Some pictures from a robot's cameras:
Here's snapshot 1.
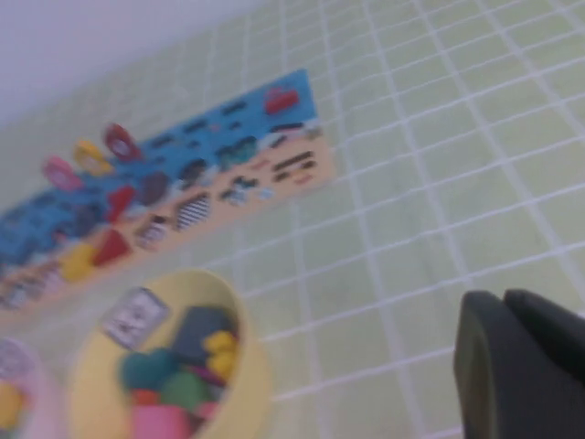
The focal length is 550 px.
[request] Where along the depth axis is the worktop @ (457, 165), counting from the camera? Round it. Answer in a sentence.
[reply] It's roughly 0.36 m from the lens.
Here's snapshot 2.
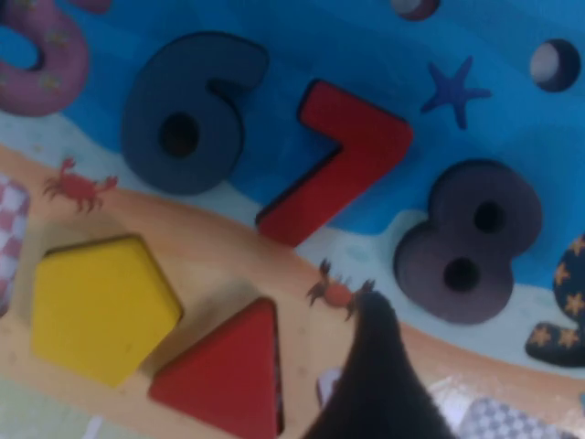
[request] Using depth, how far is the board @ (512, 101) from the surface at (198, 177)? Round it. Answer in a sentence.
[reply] That's roughly 0.08 m.
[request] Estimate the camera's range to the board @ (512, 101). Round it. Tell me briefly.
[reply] Close to 0.13 m.
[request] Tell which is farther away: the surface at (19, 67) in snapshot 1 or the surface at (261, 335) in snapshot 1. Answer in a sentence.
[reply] I'd go with the surface at (19, 67) in snapshot 1.
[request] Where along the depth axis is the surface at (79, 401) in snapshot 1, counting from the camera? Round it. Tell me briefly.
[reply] Roughly 0.33 m.
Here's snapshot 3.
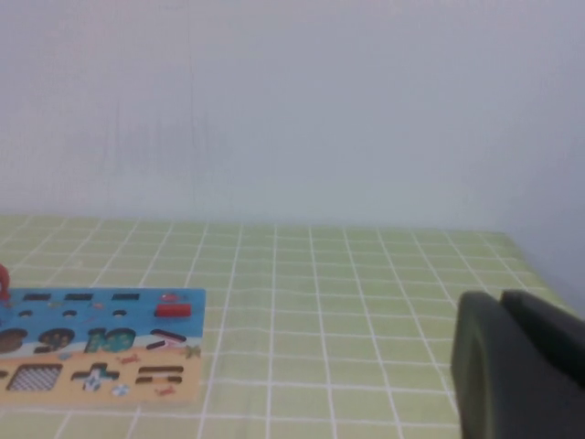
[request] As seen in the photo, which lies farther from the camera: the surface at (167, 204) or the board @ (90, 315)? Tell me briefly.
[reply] the surface at (167, 204)
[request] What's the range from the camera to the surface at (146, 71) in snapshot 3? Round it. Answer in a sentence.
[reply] Its depth is about 0.69 m.
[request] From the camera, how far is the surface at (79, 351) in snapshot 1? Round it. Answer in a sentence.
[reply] The camera is 0.41 m from the surface at (79, 351) in snapshot 1.
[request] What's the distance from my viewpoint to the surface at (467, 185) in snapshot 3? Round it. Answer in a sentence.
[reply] It's roughly 0.75 m from the lens.
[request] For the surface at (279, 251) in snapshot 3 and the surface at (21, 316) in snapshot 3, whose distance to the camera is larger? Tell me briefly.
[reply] The surface at (279, 251) in snapshot 3, I'd say.
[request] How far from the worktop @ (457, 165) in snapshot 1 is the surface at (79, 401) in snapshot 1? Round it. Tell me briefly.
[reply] 0.27 m or so.
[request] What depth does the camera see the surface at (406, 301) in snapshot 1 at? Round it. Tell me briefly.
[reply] Maybe 0.30 m.
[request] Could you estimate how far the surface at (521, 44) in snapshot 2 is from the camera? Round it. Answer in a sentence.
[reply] It's 0.13 m away.
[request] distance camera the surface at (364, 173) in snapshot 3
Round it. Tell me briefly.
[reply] Looks like 0.74 m.
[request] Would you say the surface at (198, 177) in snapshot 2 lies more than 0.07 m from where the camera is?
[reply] yes
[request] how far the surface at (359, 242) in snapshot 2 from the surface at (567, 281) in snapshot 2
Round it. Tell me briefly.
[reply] ~0.06 m
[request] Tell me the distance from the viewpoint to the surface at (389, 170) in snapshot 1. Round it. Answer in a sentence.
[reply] It's about 0.38 m away.
